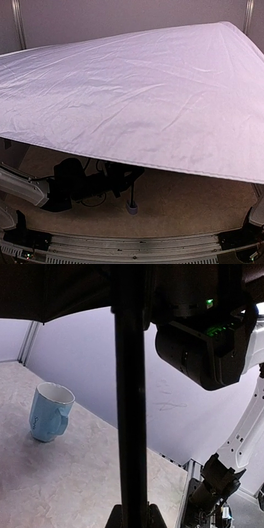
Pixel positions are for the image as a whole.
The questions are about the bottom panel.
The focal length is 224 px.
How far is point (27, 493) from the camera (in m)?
0.322
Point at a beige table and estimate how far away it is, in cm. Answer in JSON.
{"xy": [6, 490], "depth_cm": 30.2}
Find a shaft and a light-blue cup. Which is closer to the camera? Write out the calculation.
Shaft: pixel (130, 409), depth: about 5.9 cm
Light-blue cup: pixel (50, 412), depth: about 41.0 cm
Depths: 5.9 < 41.0
Closer: shaft
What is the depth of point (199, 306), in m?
0.147
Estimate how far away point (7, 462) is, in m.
0.356
